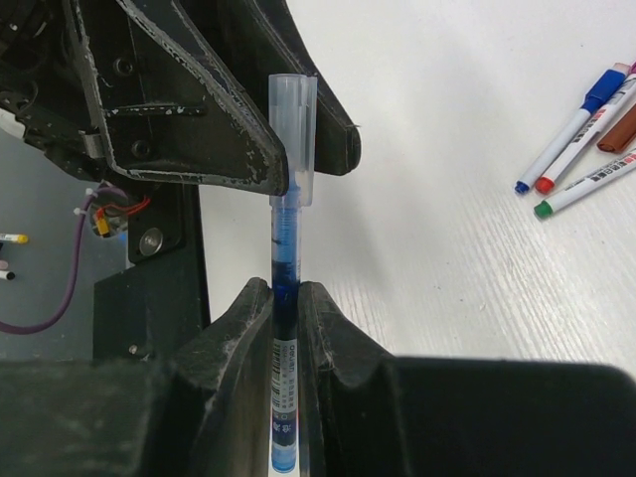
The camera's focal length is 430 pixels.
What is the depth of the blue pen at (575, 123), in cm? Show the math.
Physical size ~ 11.2 cm
Edge pixels: (517, 191), (625, 65)
Size in pixels = sqrt((625 - 517)**2 + (191 - 65)**2) = 166 px
Distance from the camera = focal length * physical size / size in pixels = 430 * 11.2 / 166 = 29.0 cm
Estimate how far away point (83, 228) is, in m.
0.504
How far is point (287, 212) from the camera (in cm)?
13.2
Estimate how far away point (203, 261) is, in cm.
41.4
